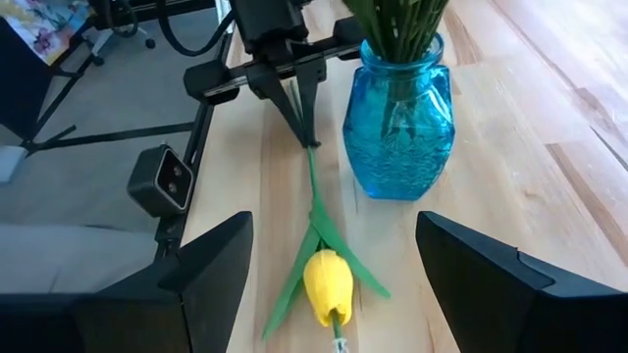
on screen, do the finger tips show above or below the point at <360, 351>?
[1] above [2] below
[1]
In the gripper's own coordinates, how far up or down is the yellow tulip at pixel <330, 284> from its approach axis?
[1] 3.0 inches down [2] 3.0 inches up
[1]
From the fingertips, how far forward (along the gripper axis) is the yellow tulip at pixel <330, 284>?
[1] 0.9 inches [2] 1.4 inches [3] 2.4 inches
[3]
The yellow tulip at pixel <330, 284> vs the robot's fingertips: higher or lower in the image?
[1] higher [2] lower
[2]
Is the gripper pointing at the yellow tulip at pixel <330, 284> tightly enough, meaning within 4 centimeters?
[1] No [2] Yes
[1]
